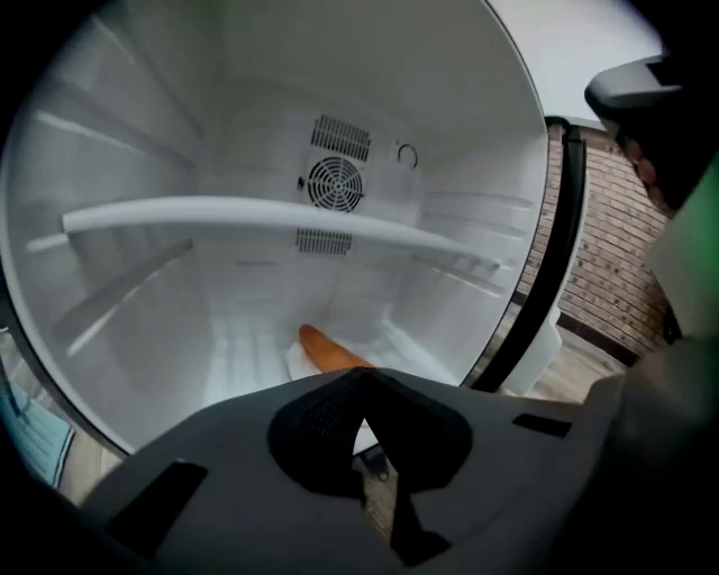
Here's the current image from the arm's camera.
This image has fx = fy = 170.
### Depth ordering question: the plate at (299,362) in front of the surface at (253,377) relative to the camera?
No

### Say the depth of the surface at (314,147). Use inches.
7.3 inches

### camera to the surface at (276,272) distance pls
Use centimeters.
23.6 centimeters

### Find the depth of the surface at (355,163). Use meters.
0.218 meters

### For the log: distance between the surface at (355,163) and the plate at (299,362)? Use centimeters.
31.2 centimeters

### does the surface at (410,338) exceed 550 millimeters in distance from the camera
No

